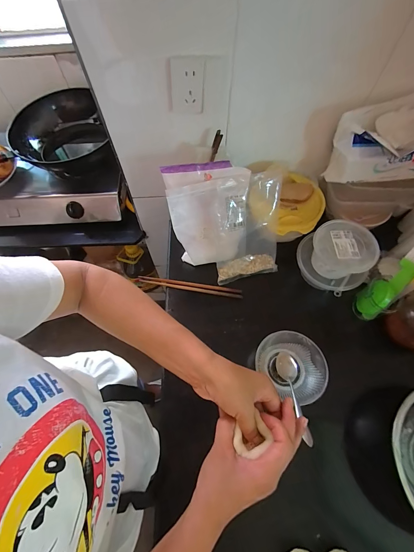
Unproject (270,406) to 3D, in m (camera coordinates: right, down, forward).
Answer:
(0.076, 0.161, 0.332)

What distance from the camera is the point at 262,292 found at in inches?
23.22

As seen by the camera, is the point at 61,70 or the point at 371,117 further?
the point at 61,70

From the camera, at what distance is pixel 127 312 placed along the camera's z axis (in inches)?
12.19

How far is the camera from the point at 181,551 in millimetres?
267

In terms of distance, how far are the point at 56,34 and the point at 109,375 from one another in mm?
1027

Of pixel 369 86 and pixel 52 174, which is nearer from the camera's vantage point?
pixel 369 86

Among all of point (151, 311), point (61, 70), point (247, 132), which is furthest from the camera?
point (61, 70)

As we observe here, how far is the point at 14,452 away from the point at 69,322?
48.89 inches

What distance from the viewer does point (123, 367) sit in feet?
1.606

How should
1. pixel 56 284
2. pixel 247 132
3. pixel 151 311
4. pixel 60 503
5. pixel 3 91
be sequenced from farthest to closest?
pixel 3 91, pixel 247 132, pixel 151 311, pixel 56 284, pixel 60 503

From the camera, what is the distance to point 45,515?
7.30 inches

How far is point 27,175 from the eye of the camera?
2.512 feet

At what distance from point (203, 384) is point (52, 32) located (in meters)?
1.109

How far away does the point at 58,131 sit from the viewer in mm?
822

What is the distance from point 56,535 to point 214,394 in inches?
6.69

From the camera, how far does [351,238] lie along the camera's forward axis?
20.14 inches

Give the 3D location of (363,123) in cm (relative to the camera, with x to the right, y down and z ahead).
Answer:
(26.5, -26.3, 46.4)

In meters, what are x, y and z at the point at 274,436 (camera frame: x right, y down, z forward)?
(0.074, 0.180, 0.302)

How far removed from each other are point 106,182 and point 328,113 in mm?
671

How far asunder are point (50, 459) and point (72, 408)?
41 mm

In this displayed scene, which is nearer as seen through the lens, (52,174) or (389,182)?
(389,182)

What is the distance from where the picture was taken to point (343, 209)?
23.53 inches
